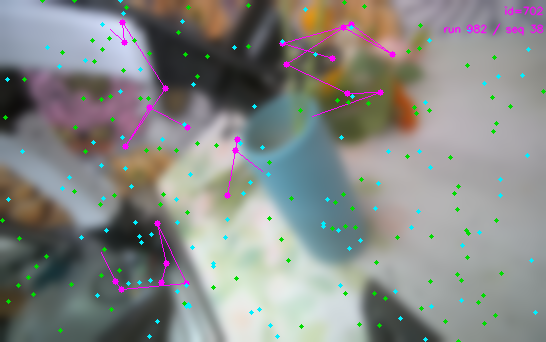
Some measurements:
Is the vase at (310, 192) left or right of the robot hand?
Right.
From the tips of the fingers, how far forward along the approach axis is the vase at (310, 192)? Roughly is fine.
8 centimetres.
